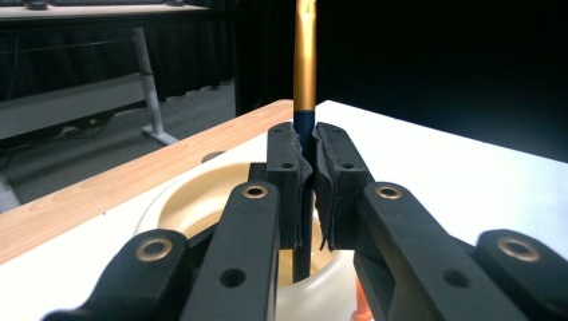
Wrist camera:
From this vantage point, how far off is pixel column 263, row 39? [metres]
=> 1.24 metres
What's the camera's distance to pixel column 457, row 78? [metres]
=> 0.77 metres
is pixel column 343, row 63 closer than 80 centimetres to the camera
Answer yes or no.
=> No
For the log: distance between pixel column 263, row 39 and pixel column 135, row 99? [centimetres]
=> 87 centimetres
